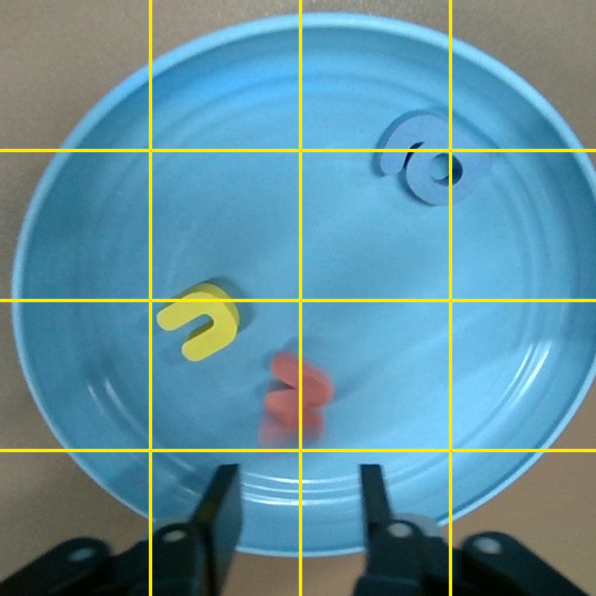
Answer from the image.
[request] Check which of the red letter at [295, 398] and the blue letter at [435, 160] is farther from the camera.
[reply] red letter
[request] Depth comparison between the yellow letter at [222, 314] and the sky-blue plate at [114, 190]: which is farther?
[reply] yellow letter
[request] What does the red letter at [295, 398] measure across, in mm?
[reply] 25
